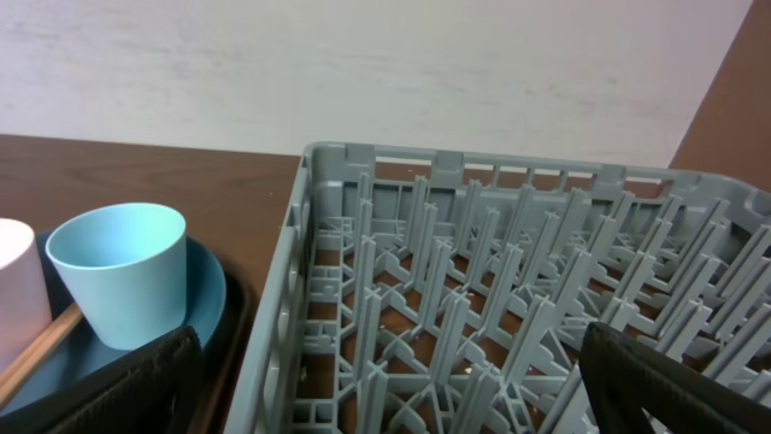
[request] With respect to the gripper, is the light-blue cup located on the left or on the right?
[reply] Going by the photo, left.
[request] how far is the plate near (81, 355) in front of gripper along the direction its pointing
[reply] 12.7 centimetres along the approach axis.
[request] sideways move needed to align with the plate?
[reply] It comes to 20.6 centimetres left.
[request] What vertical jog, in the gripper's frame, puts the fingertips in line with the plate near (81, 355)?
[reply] Shift 12.5 centimetres down.
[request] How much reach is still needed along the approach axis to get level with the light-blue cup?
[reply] 16.9 centimetres forward.
